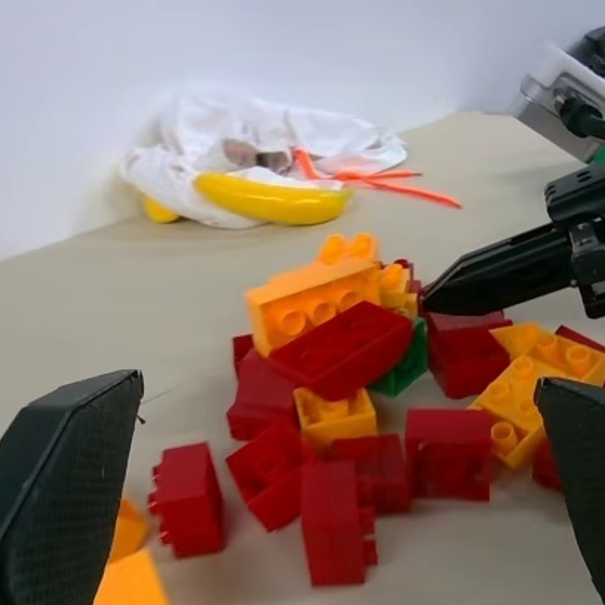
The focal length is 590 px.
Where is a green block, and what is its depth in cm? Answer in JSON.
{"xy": [412, 364], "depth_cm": 29.7}
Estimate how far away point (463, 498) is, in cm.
23.3
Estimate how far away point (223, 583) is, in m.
0.225
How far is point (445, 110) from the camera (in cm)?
85.8
